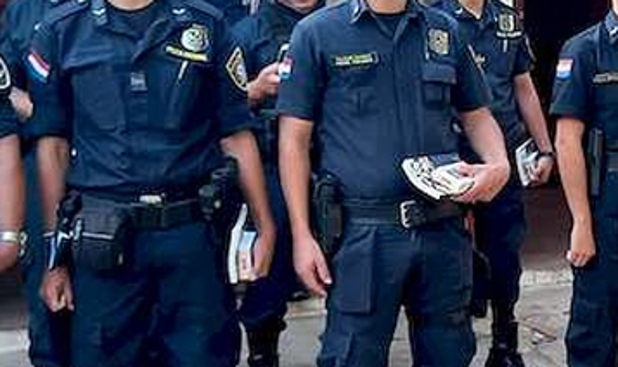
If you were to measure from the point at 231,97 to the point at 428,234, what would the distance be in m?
0.69

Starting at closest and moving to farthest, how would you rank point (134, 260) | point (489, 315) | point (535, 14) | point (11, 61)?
1. point (134, 260)
2. point (11, 61)
3. point (489, 315)
4. point (535, 14)

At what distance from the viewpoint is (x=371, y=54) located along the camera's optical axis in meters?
3.33

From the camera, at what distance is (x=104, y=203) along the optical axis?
3.22m

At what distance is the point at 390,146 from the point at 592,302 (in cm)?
86

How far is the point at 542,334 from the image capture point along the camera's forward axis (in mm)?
5624

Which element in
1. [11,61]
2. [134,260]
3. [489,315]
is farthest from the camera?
[489,315]

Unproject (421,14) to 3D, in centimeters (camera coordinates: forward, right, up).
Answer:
(342, 34, 51)

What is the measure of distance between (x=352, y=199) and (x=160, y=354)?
0.70 metres

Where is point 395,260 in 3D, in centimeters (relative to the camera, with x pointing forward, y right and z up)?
(326, 25, -22)

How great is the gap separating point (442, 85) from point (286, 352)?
98.4 inches

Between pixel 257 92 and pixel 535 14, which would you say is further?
pixel 535 14

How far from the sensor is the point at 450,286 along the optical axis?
10.9ft

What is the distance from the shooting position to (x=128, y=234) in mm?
3166

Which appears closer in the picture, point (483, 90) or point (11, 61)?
point (483, 90)

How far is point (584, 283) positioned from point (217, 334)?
118 centimetres

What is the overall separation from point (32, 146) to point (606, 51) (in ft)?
5.85

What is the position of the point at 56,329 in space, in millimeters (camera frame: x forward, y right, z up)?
(4376, -933, -545)

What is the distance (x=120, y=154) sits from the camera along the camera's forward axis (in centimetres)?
322

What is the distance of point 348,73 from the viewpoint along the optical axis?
131 inches

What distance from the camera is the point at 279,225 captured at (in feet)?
15.9

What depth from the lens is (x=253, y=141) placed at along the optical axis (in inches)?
132

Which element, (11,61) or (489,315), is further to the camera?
(489,315)
